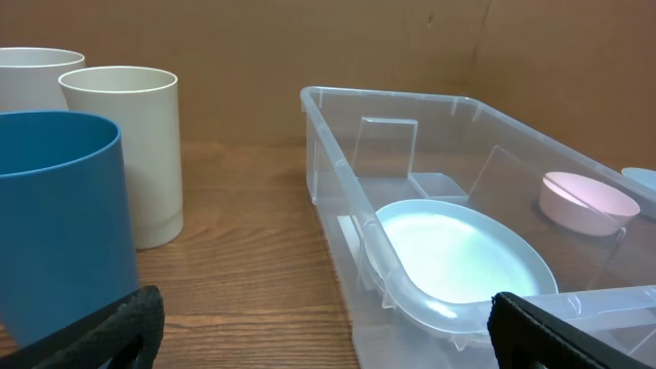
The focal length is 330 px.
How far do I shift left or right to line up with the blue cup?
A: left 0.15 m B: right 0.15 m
A

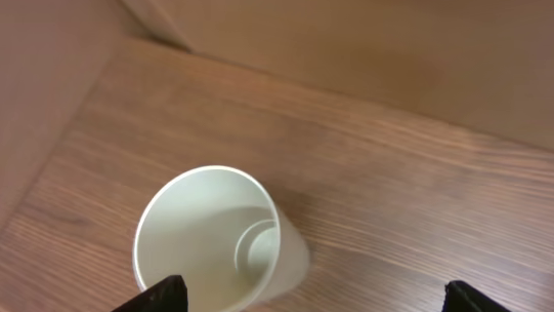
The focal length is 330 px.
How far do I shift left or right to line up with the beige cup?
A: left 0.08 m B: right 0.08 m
A

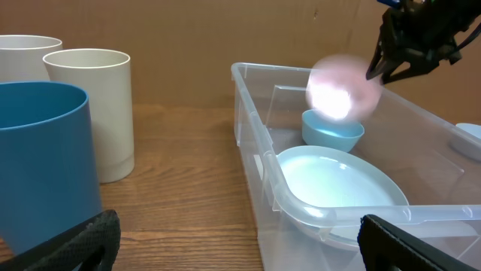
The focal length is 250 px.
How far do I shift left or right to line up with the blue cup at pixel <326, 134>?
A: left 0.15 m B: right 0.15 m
B

